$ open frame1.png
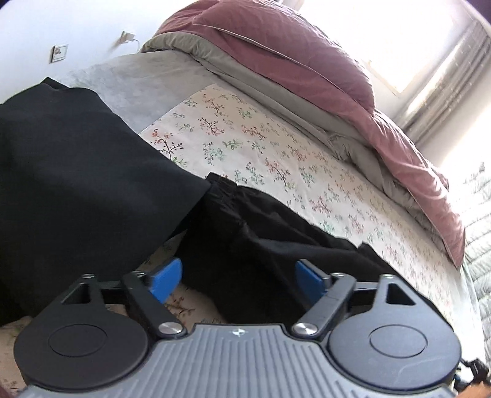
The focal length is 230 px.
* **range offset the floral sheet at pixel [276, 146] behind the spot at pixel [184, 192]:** 29.8 cm.
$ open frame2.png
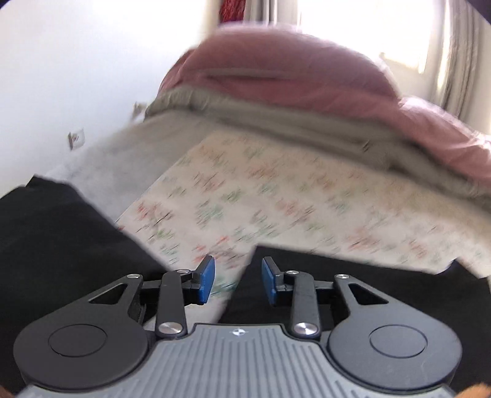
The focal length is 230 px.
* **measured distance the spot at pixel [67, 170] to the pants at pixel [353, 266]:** 51.7 cm.
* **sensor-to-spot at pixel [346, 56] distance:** 47.9 cm.
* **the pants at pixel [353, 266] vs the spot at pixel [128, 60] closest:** The pants at pixel [353, 266].
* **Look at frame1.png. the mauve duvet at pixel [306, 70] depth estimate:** 59.2 cm.
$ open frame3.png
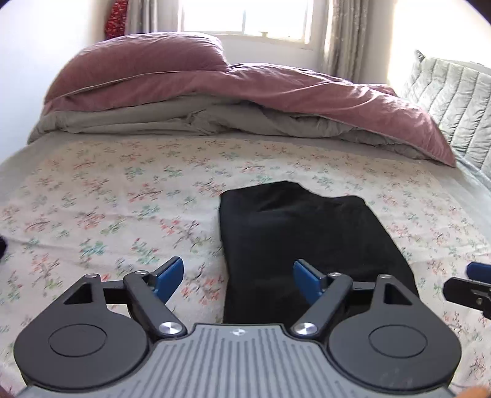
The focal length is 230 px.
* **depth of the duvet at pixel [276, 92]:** 57.4 cm.
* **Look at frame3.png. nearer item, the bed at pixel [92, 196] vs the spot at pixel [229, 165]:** The bed at pixel [92, 196].
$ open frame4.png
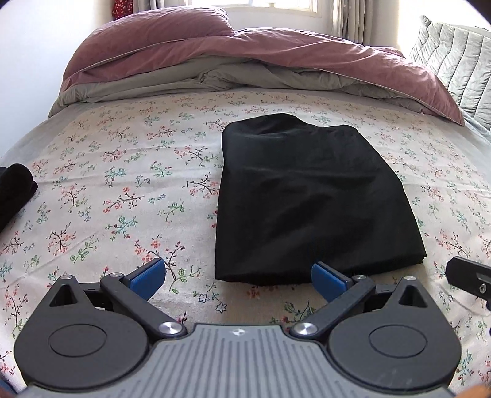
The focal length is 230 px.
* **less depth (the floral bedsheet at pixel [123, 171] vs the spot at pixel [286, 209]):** The spot at pixel [286, 209].
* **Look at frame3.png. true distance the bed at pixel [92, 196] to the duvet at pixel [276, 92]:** 52.6 cm.
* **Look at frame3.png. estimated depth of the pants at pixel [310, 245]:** 28.0 cm.
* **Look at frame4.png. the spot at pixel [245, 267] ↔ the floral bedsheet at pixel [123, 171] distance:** 25.5 cm.
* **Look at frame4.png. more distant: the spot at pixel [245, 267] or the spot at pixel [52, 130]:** The spot at pixel [52, 130].
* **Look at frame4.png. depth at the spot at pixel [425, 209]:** 26.2 cm.
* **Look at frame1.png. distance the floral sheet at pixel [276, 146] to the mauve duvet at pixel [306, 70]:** 34.3 cm.
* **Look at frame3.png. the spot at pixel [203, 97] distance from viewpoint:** 56.7 cm.
